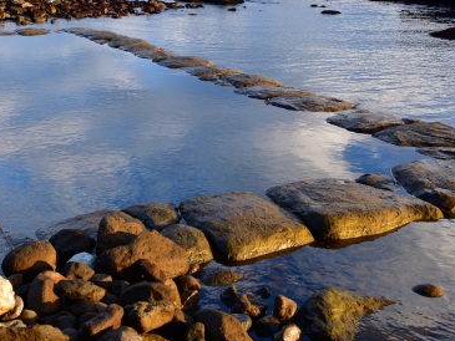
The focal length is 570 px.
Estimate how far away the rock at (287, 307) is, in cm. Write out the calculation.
Edge pixels: (284, 295), (284, 322)
Actual size ≈ 21.7 cm
Size in the image = 322 - 295 = 27 px
Depth = focal length * actual size / size in the image = 570 * 21.7 / 27 = 458.1 cm
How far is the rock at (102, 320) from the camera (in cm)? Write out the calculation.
Edge pixels: (84, 334), (123, 308)
Actual size ≈ 31.7 cm
Size in the image = sqrt((123 - 84)^2 + (334 - 308)^2) = 47 px
Depth = focal length * actual size / size in the image = 570 * 31.7 / 47 = 384.4 cm
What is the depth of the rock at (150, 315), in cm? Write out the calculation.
Edge pixels: (124, 315), (175, 316)
Actual size ≈ 35.8 cm
Size in the image = sqrt((175 - 124)^2 + (316 - 315)^2) = 51 px
Depth = focal length * actual size / size in the image = 570 * 35.8 / 51 = 400.1 cm
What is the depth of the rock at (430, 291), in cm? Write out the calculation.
Edge pixels: (411, 289), (444, 291)
Actual size ≈ 27.9 cm
Size in the image = sqrt((444 - 411)^2 + (291 - 289)^2) = 33 px
Depth = focal length * actual size / size in the image = 570 * 27.9 / 33 = 481.9 cm
